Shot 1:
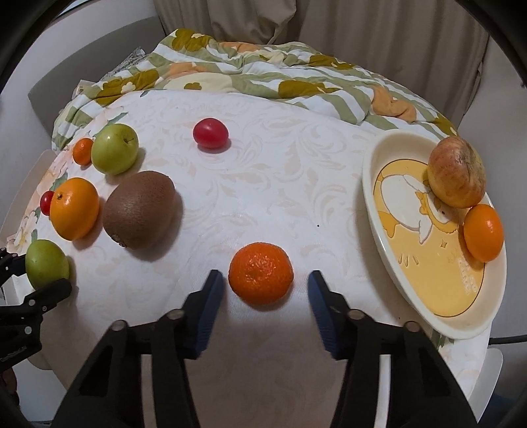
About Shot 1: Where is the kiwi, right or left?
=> left
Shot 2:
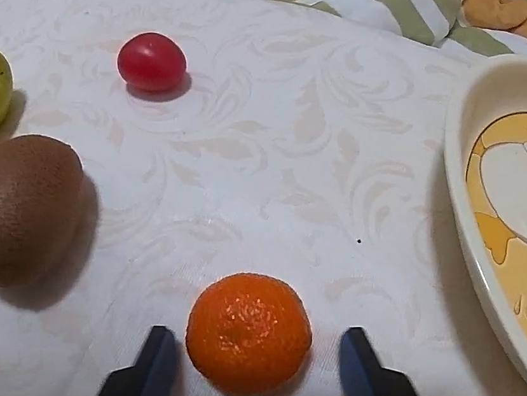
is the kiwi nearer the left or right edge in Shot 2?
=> left
